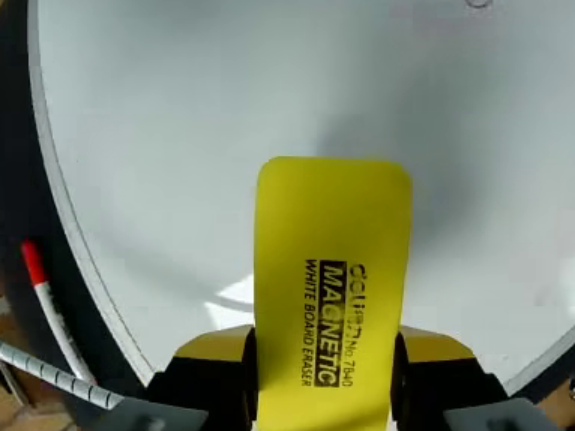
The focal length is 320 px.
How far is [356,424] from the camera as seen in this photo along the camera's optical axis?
8.7cm

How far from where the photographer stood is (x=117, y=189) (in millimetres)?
193

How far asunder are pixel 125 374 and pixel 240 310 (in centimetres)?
12.6

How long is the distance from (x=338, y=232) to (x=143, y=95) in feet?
0.566

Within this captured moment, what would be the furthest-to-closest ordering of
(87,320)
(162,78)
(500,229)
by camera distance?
(87,320)
(162,78)
(500,229)

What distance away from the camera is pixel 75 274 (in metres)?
0.206

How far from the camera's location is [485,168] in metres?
0.164

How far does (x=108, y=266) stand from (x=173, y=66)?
14.3 centimetres

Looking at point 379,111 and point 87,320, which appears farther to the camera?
point 87,320

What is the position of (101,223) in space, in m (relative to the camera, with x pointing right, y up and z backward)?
(-0.132, -0.007, -0.196)

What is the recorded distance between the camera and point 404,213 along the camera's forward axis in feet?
0.286

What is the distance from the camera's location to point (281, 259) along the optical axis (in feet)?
0.298

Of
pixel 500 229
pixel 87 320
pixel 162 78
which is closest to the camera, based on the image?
pixel 500 229

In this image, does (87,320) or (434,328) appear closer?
(434,328)

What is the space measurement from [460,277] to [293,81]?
0.156 m

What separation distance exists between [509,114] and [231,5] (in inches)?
7.86

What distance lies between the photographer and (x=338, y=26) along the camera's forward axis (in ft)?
0.559

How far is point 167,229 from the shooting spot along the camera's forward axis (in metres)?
0.189

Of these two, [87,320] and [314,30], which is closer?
[314,30]

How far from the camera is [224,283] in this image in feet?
0.613

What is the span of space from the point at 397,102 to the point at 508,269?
0.422ft

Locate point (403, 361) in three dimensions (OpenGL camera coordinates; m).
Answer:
(0.032, -0.043, -0.080)

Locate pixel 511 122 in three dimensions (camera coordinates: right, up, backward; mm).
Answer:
(142, 58, -160)
